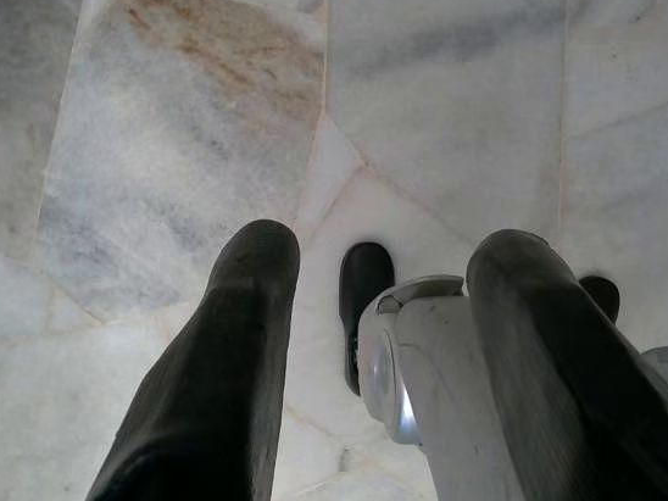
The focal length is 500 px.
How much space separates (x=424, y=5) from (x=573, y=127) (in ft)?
0.835

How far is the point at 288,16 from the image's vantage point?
2.036 ft

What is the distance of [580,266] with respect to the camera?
25.89 inches

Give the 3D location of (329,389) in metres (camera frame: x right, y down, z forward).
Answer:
(-0.006, 0.183, 0.654)

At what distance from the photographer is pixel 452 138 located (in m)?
0.638

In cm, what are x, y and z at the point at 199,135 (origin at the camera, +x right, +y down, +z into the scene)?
(-17.2, -14.6, 63.0)

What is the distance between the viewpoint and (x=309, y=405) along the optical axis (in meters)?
0.655

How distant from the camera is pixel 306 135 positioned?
2.072 ft

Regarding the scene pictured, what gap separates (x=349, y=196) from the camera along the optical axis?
63.8 centimetres

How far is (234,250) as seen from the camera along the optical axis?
0.307ft

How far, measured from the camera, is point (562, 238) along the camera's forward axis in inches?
25.72

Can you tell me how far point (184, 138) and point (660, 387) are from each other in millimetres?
631

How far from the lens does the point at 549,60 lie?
636 mm

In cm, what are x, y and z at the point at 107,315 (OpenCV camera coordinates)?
(-29.2, 8.3, 64.7)

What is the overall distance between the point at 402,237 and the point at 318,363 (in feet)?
0.654

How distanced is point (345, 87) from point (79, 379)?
1.684 feet

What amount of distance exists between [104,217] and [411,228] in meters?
0.395

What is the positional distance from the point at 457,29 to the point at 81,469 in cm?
76.2
